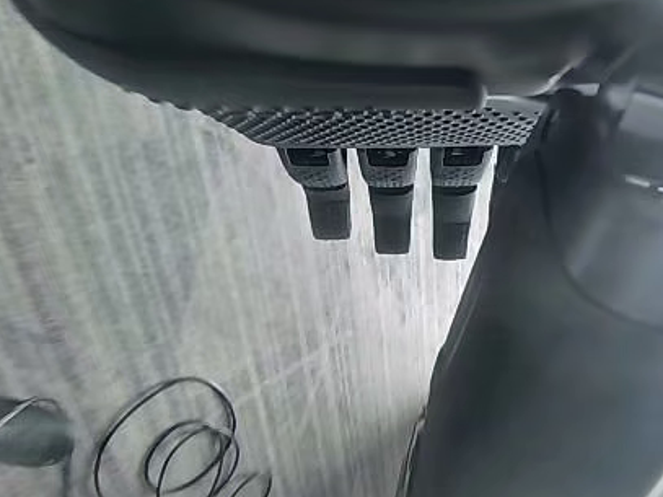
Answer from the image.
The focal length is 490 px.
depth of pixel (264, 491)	882 mm.
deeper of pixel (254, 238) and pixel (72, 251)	Pixel (254, 238).
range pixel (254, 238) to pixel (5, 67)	336 mm.
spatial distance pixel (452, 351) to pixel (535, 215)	25 mm.
